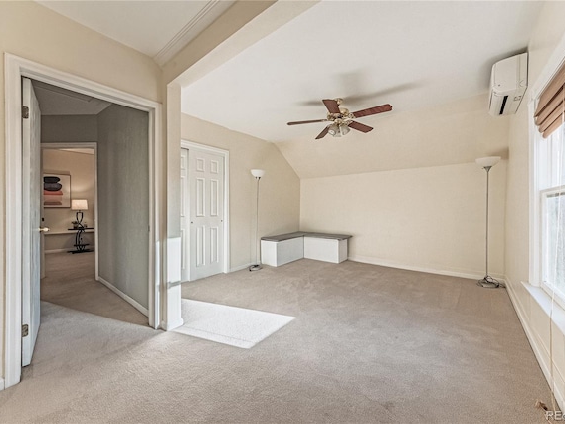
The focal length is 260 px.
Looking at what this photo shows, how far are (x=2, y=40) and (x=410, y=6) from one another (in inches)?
106

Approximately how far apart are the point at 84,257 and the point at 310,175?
212 inches

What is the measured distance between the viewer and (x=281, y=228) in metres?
5.69

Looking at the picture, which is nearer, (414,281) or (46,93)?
(46,93)

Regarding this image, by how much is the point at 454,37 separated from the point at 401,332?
259cm

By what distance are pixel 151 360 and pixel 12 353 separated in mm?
823

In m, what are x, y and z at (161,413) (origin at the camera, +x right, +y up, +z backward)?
(-0.67, -1.13, -1.46)

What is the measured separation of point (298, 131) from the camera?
4.60 m

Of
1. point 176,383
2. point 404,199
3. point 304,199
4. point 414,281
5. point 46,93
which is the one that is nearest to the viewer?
point 176,383

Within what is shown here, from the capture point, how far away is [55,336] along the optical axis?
91.9 inches

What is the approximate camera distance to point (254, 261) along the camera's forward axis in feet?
16.5

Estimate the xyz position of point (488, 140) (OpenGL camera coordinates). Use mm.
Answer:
(3091, 1063, -3697)

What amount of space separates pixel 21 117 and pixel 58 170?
6.15 meters

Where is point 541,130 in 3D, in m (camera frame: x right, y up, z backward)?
(2.03, 0.64, -1.92)

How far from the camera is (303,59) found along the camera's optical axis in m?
2.38

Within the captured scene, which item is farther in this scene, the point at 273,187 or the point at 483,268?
the point at 273,187

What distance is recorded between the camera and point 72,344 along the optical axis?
7.21ft

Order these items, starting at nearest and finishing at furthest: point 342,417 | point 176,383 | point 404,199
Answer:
point 342,417 < point 176,383 < point 404,199

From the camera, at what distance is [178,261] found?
2577mm

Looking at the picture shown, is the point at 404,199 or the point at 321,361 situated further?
the point at 404,199

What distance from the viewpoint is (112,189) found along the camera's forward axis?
3.49 meters

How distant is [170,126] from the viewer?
2.46 metres

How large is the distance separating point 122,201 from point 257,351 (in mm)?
2481
